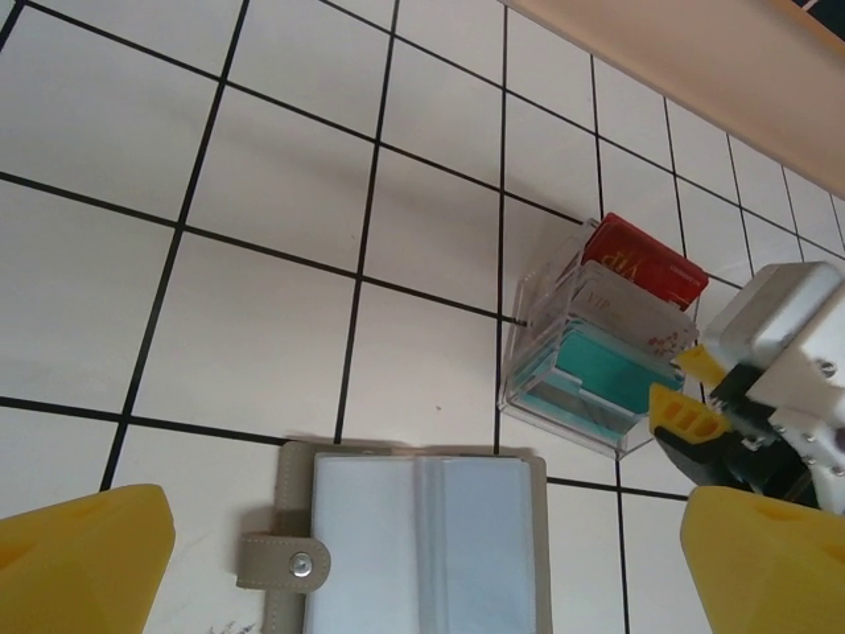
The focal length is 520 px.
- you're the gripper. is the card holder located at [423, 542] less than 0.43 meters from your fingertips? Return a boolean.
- true
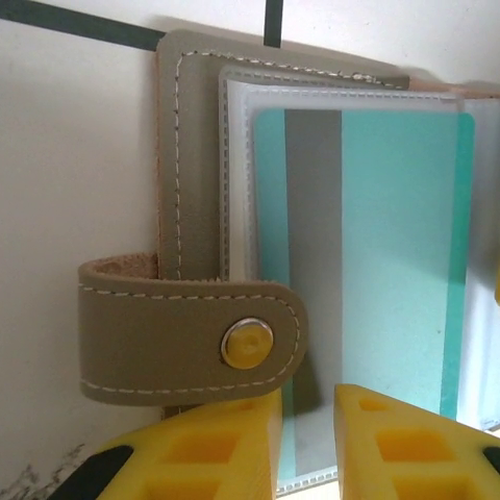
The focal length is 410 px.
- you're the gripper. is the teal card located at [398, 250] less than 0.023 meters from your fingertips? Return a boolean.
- false
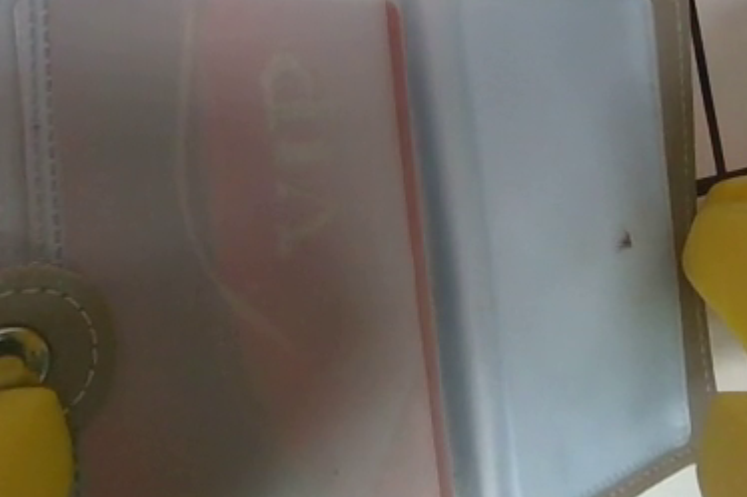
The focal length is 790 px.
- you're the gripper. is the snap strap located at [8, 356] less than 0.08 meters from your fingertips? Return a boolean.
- true
